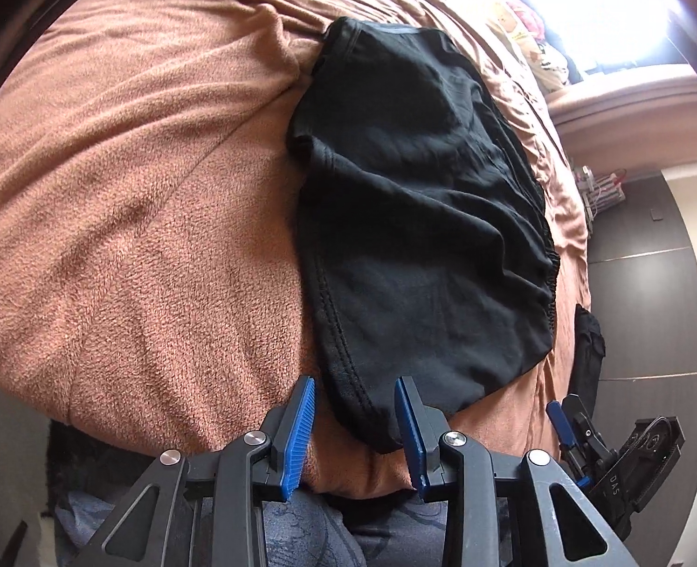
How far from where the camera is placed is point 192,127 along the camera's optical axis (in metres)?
0.100

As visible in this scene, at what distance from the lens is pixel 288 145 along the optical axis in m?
0.127

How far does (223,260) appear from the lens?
0.101 m

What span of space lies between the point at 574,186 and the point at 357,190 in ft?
2.767

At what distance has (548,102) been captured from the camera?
1022 mm

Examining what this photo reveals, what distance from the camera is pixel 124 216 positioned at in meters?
0.080

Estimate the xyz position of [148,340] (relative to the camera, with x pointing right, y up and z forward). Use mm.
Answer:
(-68, -18, 78)

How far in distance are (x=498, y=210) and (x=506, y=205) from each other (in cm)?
4.6

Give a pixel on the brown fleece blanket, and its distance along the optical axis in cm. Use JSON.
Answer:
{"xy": [141, 219], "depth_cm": 8.5}

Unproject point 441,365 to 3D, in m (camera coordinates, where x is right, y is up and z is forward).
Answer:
(0.051, -0.044, 0.146)

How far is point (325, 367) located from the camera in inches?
4.46

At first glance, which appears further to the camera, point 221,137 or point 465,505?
point 221,137

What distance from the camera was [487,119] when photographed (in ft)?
0.928

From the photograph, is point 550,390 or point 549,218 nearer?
point 550,390

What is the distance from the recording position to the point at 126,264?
3.10 inches

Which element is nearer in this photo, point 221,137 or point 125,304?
point 125,304

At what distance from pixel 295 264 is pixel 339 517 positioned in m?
0.134

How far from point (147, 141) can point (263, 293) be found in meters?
0.084
